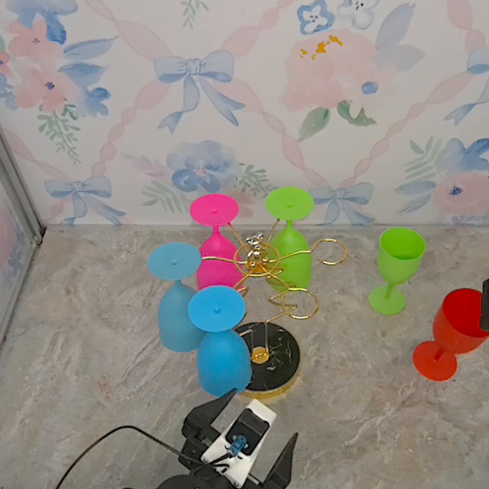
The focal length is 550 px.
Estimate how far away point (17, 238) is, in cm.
120.4
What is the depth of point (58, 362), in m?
1.018
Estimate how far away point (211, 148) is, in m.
1.113
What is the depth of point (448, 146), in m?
1.108
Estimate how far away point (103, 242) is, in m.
1.213
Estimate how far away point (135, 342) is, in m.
1.048
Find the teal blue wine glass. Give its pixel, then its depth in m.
(176, 262), 0.773 m
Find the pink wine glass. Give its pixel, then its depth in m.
(221, 264), 0.772 m
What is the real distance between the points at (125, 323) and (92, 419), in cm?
20.2
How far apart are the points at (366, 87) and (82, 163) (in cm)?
59.3
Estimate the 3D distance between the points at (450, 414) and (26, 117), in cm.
95.8
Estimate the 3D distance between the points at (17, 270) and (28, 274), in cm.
2.6
